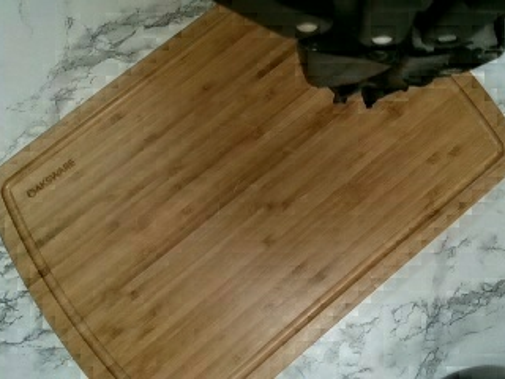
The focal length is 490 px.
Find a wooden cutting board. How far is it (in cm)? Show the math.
Pixel: (245, 220)
Endpoints: (151, 54), (345, 313)
Apparent size = sqrt((345 - 151)**2 + (313 - 54)**2) = 324 px
Actual size ~ 29.6 cm
Depth = focal length * actual size / apparent size = 490 * 29.6 / 324 = 44.8 cm
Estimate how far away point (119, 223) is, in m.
0.43
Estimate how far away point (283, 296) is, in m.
0.41
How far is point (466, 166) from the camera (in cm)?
42.8
